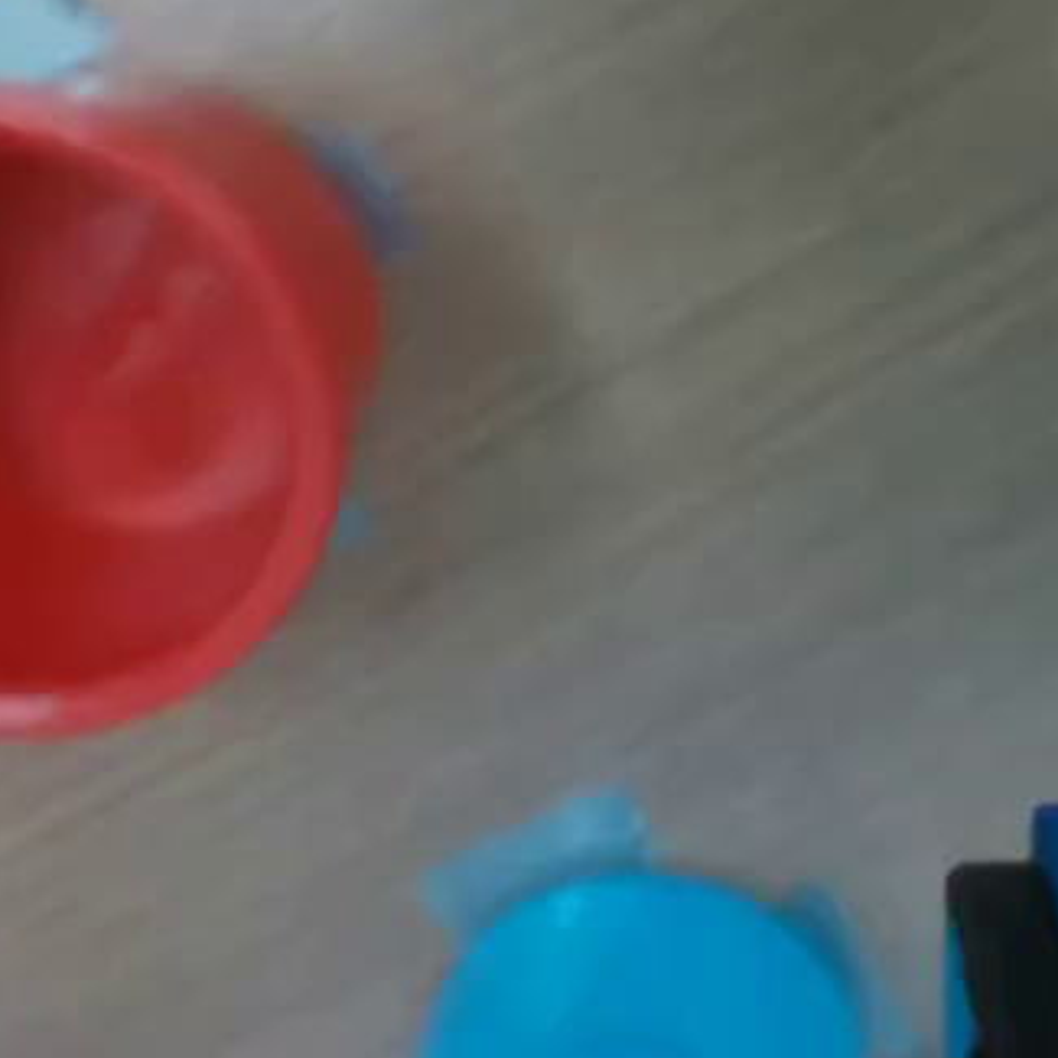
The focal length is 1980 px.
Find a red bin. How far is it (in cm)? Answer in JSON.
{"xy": [73, 327], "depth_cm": 34.0}
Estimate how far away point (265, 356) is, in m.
0.341
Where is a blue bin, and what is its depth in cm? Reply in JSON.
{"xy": [616, 978], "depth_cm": 33.2}
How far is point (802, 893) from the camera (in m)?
0.376
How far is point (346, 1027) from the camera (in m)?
0.383
